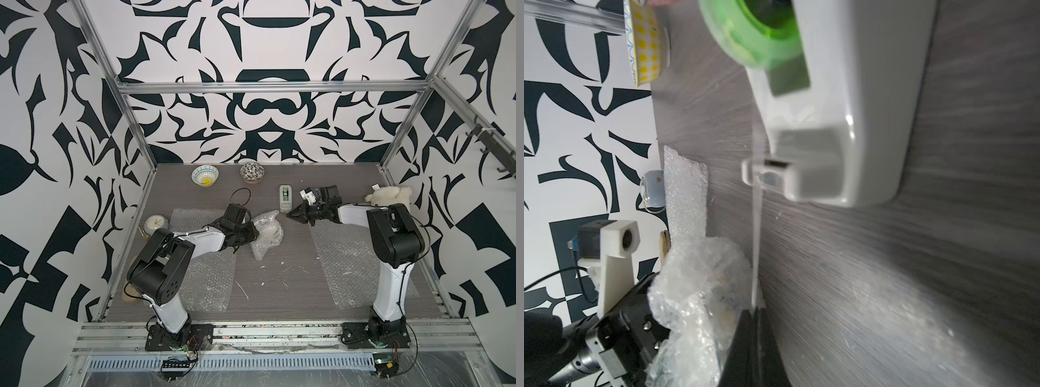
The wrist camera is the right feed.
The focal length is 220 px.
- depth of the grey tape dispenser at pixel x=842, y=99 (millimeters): 64
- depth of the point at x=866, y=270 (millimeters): 104
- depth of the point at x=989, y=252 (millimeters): 70
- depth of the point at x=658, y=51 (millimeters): 317
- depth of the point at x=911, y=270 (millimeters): 88
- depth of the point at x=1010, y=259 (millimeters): 66
